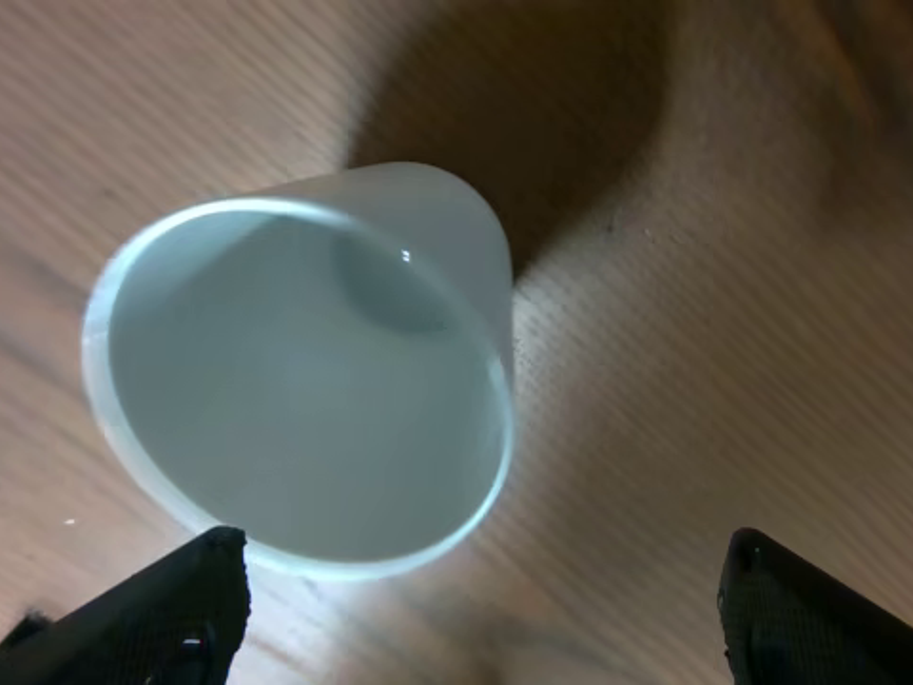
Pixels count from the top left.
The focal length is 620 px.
1. How deep is the white cup at x=299, y=332 relative to the fingertips, in the gripper's pointing direction? (in cm)
About 7.9 centimetres along the axis.
2. sideways + vertical offset from gripper axis to the white cup at x=299, y=332
(in cm)
I'd say 4.6 centimetres left and 0.2 centimetres up.
